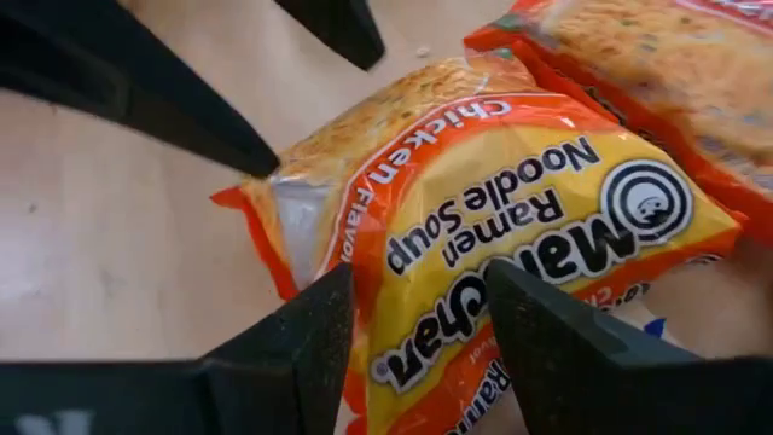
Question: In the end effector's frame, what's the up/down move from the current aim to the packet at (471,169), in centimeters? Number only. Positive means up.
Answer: 3

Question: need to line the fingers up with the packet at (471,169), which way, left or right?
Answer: right

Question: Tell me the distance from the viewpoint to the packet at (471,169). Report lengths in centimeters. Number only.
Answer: 10

